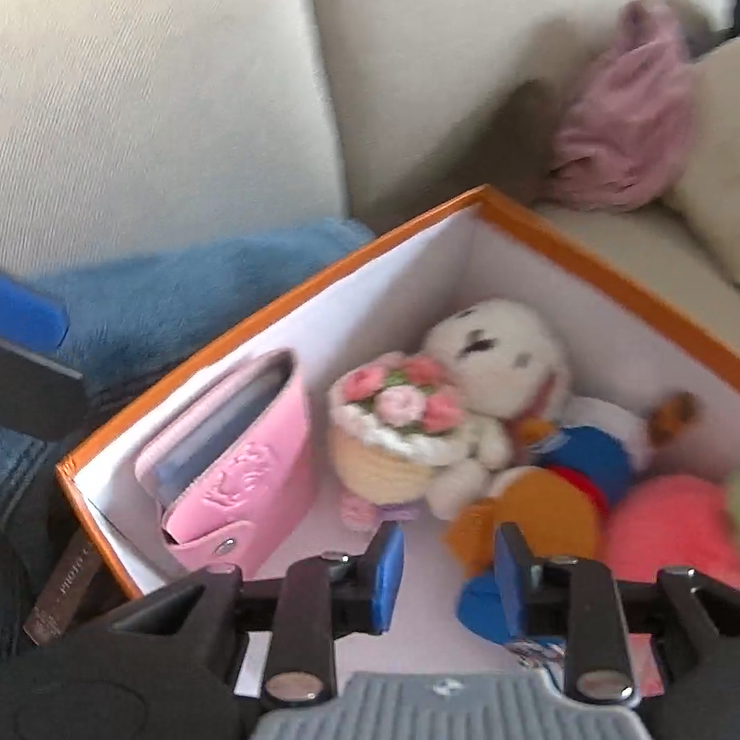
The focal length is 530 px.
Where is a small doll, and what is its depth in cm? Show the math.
Position in the image: (398, 422)
Edge pixels: (329, 451), (468, 425)
Size in pixels = sqrt((468 - 329)^2 + (451 - 425)^2) = 141 px
Real size ≈ 5.5 cm
Depth = focal length * real size / size in pixels = 530 * 5.5 / 141 = 20.7 cm
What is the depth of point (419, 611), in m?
0.210
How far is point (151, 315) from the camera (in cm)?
20.1
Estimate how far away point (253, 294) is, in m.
0.235
